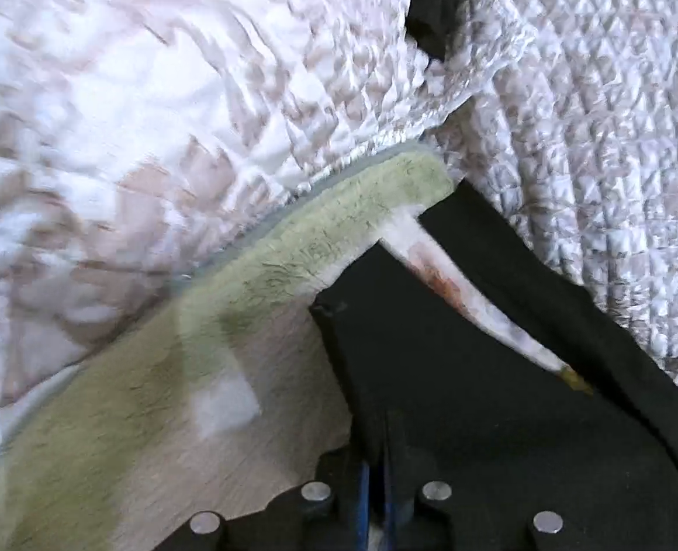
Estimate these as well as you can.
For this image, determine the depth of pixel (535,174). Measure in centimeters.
Around 35 centimeters.
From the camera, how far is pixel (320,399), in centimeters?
Approximately 15 centimeters.
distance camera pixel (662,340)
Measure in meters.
Depth: 0.33 meters.
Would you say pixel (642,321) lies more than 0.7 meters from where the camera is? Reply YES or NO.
NO
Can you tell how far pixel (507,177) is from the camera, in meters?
The camera is 0.36 meters from pixel (507,177).
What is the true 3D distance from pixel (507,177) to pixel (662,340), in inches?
Approximately 12 inches.
